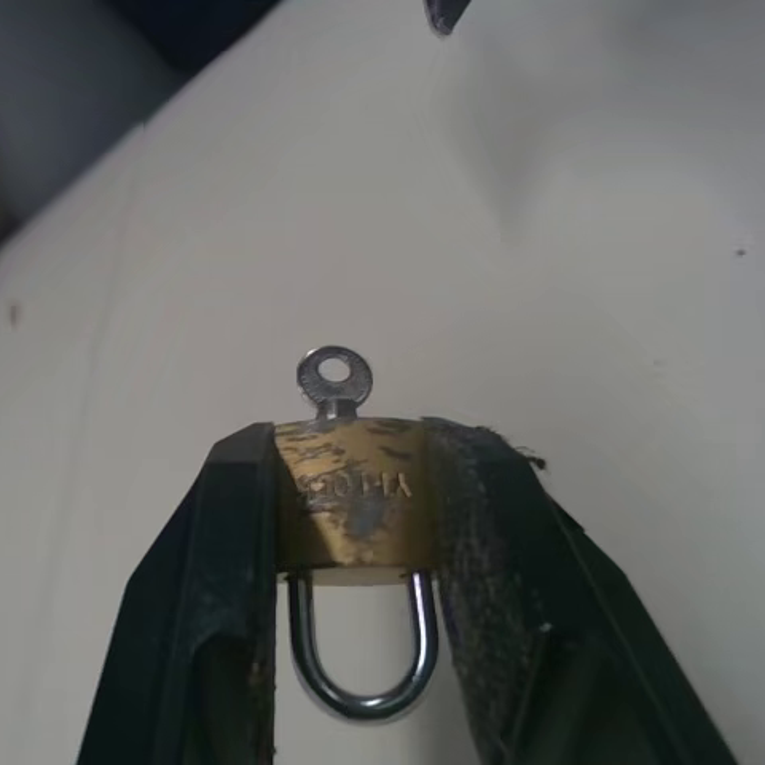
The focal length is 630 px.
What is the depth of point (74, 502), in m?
0.313
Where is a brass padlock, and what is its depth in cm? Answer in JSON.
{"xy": [357, 513], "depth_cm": 8.5}
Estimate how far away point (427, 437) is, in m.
0.090
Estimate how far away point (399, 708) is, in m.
0.085
